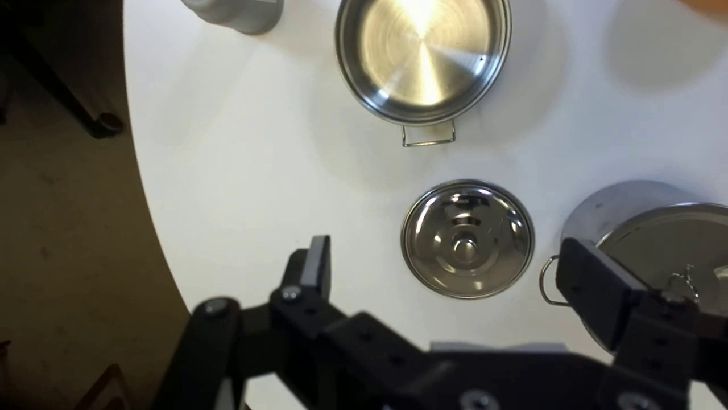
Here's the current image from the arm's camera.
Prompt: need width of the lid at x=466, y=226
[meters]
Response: Roughly 0.094 m

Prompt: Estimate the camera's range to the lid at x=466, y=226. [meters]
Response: Roughly 0.297 m

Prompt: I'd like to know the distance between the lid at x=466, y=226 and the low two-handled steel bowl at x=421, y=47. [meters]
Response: Roughly 0.125 m

